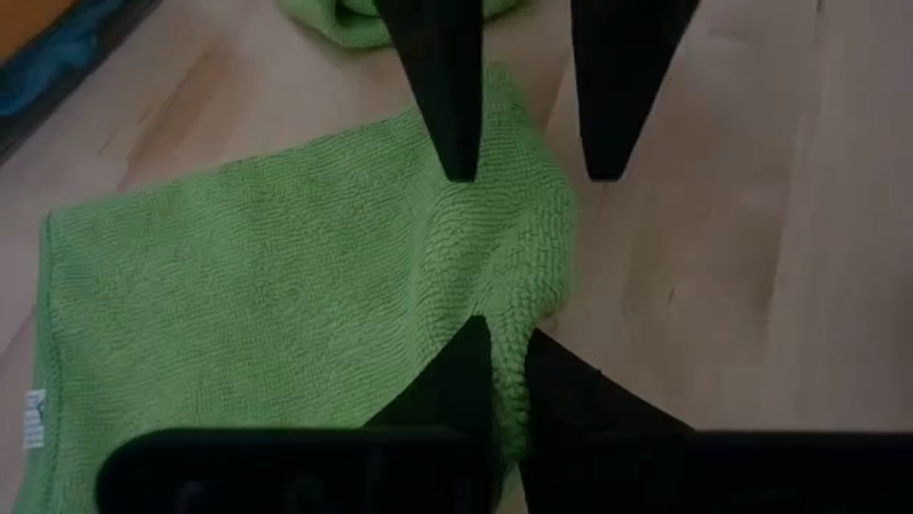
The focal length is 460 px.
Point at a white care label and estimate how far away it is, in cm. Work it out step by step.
Location: (33, 441)
Edges: (33, 447), (35, 390)
Span in pixels = √((35 − 33)² + (447 − 390)²) = 57 px
Real span ≈ 2.1 cm
Distance from the camera = focal length × real span ÷ span in pixels = 460 × 2.1 ÷ 57 = 16.9 cm
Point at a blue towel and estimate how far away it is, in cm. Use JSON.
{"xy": [64, 50], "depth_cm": 23.2}
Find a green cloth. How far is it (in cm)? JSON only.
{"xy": [261, 287], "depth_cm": 17.5}
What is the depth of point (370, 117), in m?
0.210
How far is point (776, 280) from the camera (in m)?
0.162
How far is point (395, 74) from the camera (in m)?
0.217
